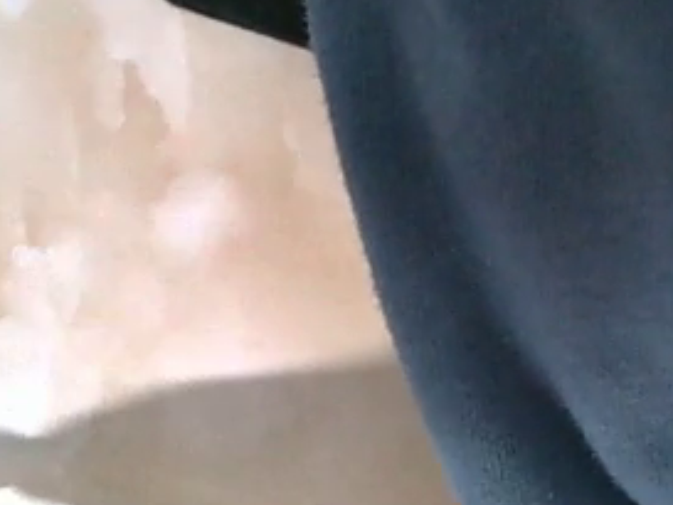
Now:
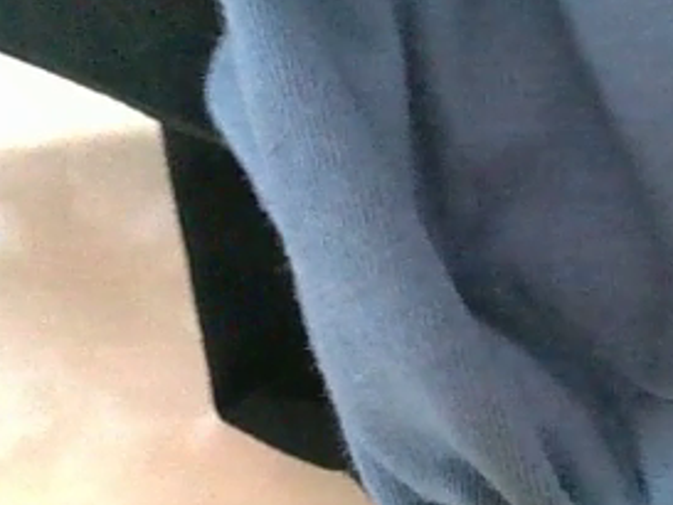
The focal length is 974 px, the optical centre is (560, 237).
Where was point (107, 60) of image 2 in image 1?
[301, 10]
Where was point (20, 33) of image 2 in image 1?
out of view
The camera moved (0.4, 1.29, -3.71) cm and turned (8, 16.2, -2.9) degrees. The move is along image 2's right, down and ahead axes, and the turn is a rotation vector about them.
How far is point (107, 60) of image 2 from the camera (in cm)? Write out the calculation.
Same point in image 1: (301, 10)
Lens distortion: small
With the camera's turn undone = (301, 10) rotated by (-8, -16.2, 2.9) degrees = (-6, 110)
Parallax in x = -6 − 107 = -113 px
Pixels from centre = -6 − 560 = -566 px
Depth = (focal length × move right − pixels from centre × move ahead) / parallax = (974 × 0.4 − (-566) × (-3.71)) / (-113) = (389.6 − 2099.86) / (-113) = -1710.26 / (-113) = 15.1 cm
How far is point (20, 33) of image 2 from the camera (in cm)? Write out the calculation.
Same point in image 1: out of view, so can't triangulate
Depth ≈ 15.6 cm
